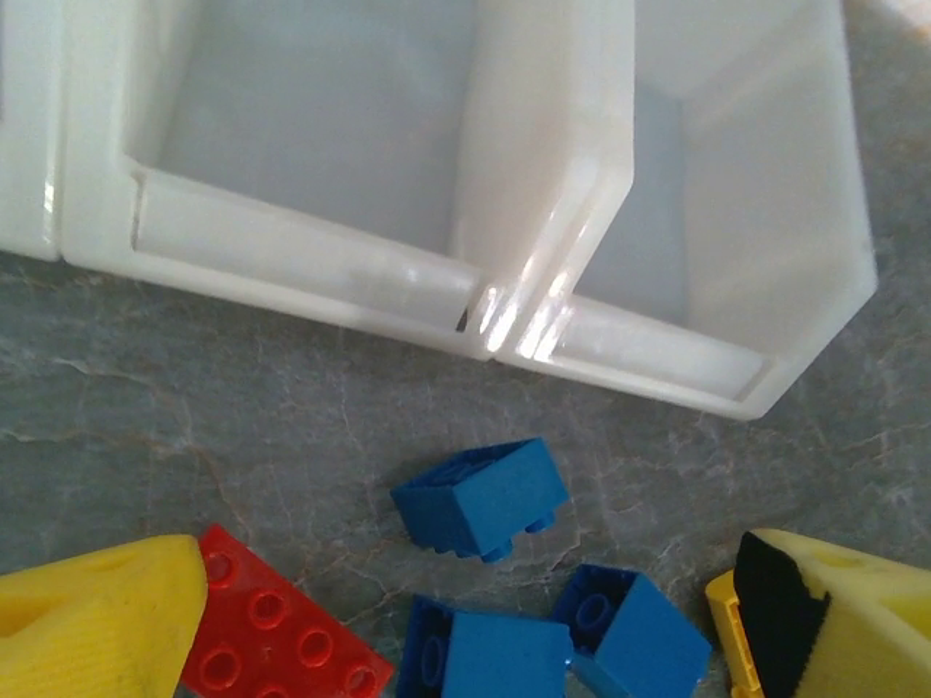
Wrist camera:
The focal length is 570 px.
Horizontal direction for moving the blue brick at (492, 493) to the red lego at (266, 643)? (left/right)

left

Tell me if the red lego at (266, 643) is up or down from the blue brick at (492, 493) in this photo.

down

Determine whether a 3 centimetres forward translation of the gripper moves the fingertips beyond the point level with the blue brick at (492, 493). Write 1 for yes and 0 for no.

0

